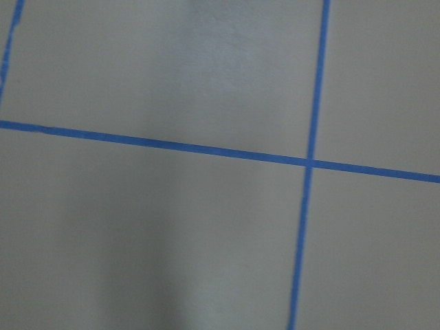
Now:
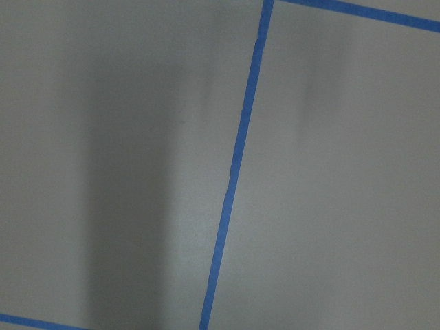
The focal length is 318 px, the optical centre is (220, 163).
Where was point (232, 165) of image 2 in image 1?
[293, 300]
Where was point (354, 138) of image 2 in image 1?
[388, 268]
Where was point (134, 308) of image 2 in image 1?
out of view
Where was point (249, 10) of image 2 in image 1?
[295, 176]
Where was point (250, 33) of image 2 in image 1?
[297, 192]
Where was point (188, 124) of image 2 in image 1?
[255, 268]
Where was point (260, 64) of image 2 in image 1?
[307, 215]
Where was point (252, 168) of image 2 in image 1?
[311, 302]
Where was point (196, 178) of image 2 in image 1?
[265, 315]
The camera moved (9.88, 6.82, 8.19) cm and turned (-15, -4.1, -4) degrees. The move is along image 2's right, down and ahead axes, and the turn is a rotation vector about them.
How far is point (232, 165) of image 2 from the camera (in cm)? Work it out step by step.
Same point in image 1: (293, 300)
Lens distortion: small
Corrected for the turn = (293, 300) rotated by (15, 4.1, 4) degrees = (305, 216)
Parallax in x = 305 - 232 = 73 px
Pixels from centre = 305 - 220 = 85 px
Depth = (focal length · move right - pixels from centre · move ahead) / parallax = (318 · 9.88 - 85 · 8.19) / 73 = (3141.84 - 696.15) / 73 = 2445.69 / 73 = 33.5 cm
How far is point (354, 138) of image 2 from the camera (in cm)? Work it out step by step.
Same point in image 1: (388, 268)
Lens distortion: small
Corrected for the turn = (388, 268) rotated by (15, 4.1, 4) degrees = (403, 195)
Parallax in y = 195 - 138 = 57 px
Pixels from centre = 195 - 163 = 32 px
Depth = (focal length · move down - pixels from centre · move ahead) / parallax = (318 · 6.82 - 32 · 8.19) / 57 = (2168.76 - 262.08) / 57 = 1906.68 / 57 = 33.5 cm
